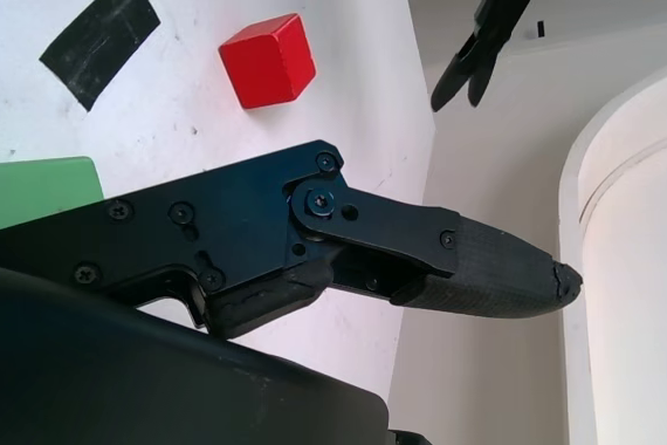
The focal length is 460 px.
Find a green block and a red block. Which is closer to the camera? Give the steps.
Green block: pixel (11, 193), depth ≈ 15.2 cm
Red block: pixel (268, 63), depth ≈ 31.3 cm
Compare the depths: 15.2 < 31.3
Closer: green block
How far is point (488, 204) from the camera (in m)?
0.870
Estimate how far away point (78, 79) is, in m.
0.224
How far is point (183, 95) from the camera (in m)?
0.290
